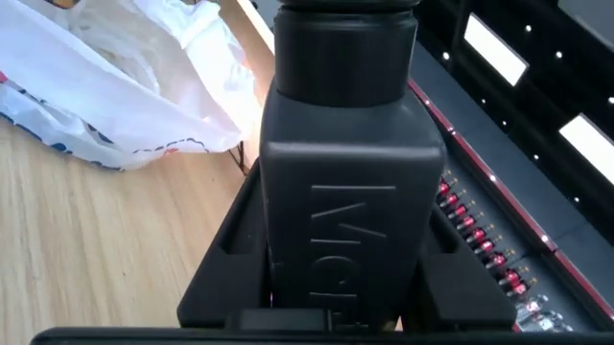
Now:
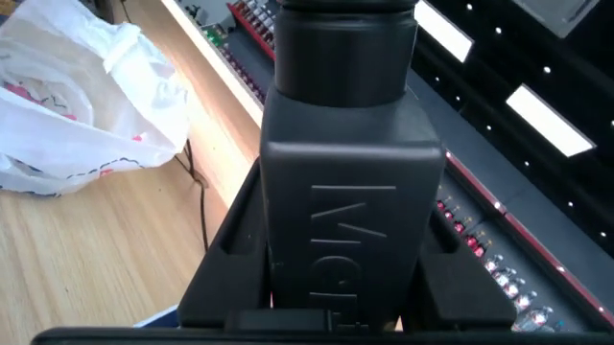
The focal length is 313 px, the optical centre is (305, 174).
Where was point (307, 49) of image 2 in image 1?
on the gripper
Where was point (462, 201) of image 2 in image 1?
[506, 232]
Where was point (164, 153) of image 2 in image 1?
[229, 139]
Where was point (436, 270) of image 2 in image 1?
on the gripper
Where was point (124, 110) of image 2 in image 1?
[188, 92]
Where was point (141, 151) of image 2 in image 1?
[208, 133]
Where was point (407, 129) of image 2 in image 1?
on the gripper
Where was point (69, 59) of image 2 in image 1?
[143, 35]
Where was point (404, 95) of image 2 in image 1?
on the gripper
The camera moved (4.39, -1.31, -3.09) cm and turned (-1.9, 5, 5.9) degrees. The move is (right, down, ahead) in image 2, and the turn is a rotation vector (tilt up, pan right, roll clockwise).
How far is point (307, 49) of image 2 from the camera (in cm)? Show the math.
Same point in image 1: it moves with the camera, so can't triangulate
Depth ≈ 6.3 cm
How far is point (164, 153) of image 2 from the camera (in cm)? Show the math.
Same point in image 1: (229, 139)
Lens distortion: small
Without the rotation = (229, 139) rotated by (1.9, -5, -5.9) degrees = (195, 137)
Parallax in x = 195 - 164 = 31 px
Pixels from centre = 195 - 305 = -110 px
Depth = (focal length × move right - pixels from centre × move ahead) / parallax = (313 × 4.39 - (-110) × (-3.09)) / 31 = (1374.07 - 339.9) / 31 = 1034.17 / 31 = 33.4 cm
